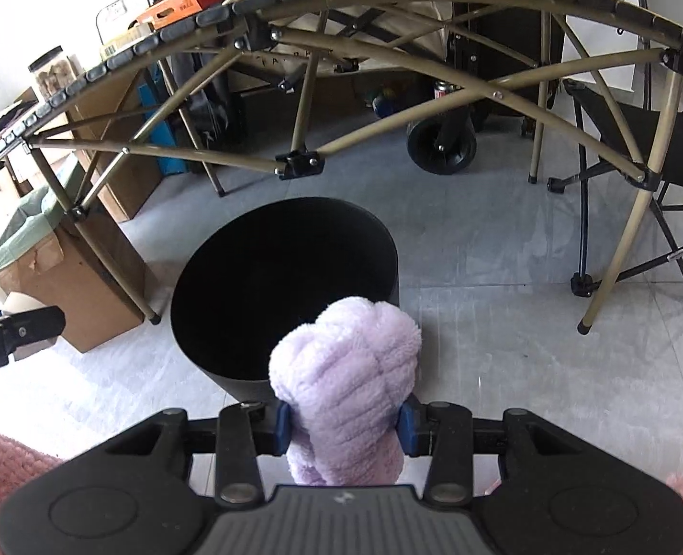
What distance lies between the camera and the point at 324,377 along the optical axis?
0.337 ft

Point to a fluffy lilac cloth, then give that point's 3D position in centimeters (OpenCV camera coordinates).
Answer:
(347, 390), at (0.2, 3.4, 10.2)

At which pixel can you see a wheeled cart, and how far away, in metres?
[441, 143], 0.748 metres

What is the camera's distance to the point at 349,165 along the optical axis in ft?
3.00

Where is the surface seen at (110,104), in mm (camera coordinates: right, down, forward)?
(-660, -511, 774)

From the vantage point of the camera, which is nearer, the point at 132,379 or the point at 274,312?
the point at 274,312

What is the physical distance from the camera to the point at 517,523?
41 mm

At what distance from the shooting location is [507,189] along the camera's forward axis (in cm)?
75.1

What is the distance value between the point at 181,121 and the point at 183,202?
0.25 metres

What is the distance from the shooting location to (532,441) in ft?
0.24

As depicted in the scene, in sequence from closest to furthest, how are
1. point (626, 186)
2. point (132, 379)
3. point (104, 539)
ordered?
point (104, 539) < point (132, 379) < point (626, 186)

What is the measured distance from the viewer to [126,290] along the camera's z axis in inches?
23.29

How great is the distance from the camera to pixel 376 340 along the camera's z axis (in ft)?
0.36

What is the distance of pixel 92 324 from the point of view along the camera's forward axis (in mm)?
625

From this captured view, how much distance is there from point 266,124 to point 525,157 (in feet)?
2.92

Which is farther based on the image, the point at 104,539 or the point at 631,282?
the point at 631,282

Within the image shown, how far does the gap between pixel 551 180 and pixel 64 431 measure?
4.091 feet

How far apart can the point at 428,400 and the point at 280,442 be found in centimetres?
43.4

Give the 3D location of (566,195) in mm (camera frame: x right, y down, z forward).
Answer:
(534, -205, 712)
